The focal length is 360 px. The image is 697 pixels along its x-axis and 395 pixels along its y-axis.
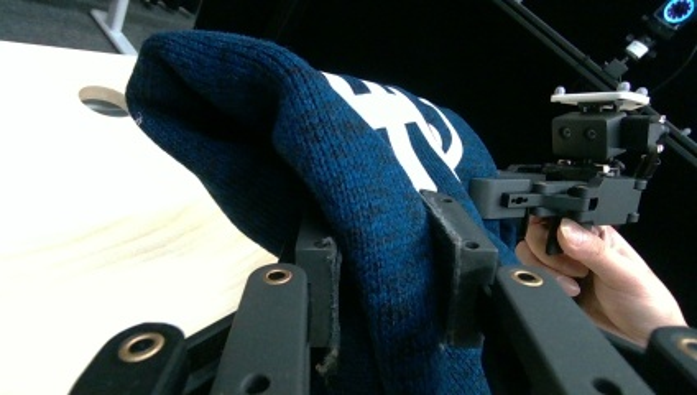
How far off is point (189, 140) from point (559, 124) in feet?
0.89

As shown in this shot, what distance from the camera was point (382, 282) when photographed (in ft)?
0.26

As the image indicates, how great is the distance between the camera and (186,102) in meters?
0.10

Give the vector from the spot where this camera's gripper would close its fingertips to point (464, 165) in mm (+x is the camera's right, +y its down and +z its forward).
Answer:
(62, -27, 106)

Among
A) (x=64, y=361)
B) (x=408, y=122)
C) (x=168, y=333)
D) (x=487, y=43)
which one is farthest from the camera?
(x=487, y=43)

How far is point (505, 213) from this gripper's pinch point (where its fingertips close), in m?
0.13

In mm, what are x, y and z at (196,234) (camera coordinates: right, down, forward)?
(-135, 32, 315)

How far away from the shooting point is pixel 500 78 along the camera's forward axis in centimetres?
128.1

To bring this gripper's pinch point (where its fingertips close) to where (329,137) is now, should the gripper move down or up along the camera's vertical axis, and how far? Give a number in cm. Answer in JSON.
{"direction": "up", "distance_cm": 2.1}

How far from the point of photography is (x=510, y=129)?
50.43 inches

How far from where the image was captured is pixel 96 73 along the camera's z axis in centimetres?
38.3

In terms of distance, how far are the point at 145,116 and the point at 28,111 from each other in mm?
301

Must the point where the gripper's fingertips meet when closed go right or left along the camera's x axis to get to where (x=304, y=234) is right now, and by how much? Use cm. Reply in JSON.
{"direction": "left", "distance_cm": 2.0}

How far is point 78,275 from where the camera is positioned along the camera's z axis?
23.9 cm

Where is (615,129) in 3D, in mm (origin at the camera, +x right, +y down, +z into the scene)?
(182, -47, 241)

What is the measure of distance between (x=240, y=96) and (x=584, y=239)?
0.23m

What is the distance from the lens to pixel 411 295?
8.2cm

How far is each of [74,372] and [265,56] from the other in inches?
8.91

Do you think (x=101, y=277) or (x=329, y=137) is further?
(x=101, y=277)

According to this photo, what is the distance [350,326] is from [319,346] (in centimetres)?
1.0

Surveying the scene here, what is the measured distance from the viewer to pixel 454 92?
4.462 feet

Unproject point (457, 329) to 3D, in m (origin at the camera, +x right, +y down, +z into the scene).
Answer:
(0.025, 0.030, 0.080)

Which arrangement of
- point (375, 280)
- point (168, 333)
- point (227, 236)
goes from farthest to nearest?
1. point (227, 236)
2. point (375, 280)
3. point (168, 333)

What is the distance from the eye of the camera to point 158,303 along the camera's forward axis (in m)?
0.26

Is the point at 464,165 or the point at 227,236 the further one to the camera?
the point at 227,236

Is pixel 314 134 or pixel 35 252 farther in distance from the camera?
pixel 35 252

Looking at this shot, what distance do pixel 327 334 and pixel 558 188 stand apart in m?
0.19
